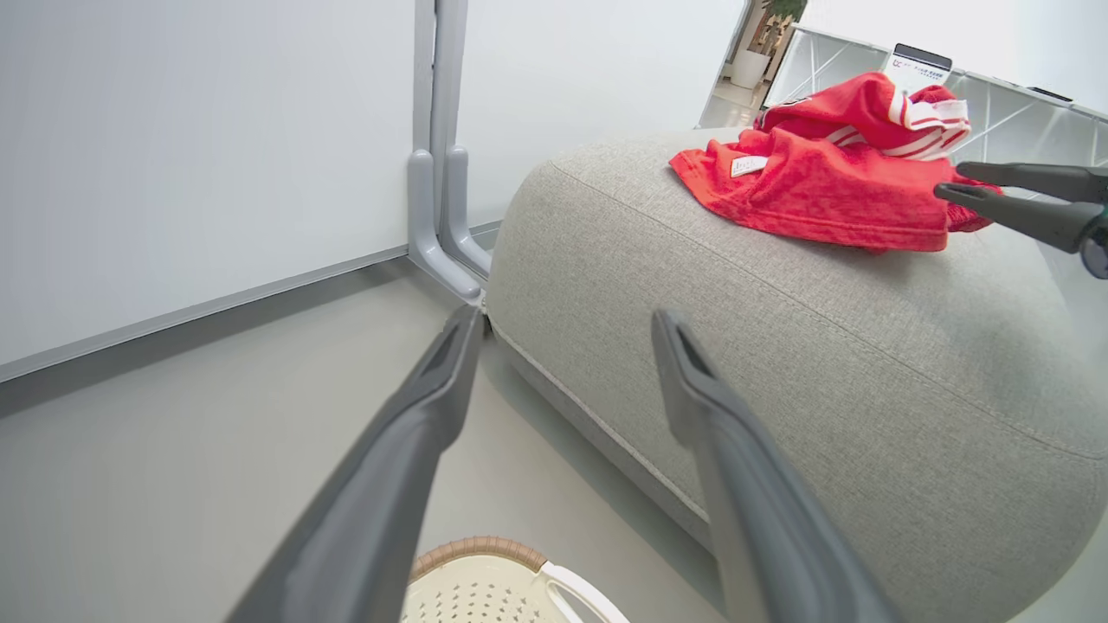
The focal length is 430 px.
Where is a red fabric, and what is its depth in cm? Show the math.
Position in the image: (840, 193)
Opposite edges: (702, 204), (945, 153)
Span in pixels = √((945 − 702)² + (204 − 153)²) = 248 px
Actual span ≈ 19.3 cm
Distance from the camera = focal length × actual span / span in pixels = 430 × 19.3 / 248 = 33.5 cm
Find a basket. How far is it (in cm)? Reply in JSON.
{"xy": [486, 581], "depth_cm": 30.7}
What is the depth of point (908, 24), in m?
2.649
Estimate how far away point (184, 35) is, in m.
0.372
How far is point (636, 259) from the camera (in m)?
0.374
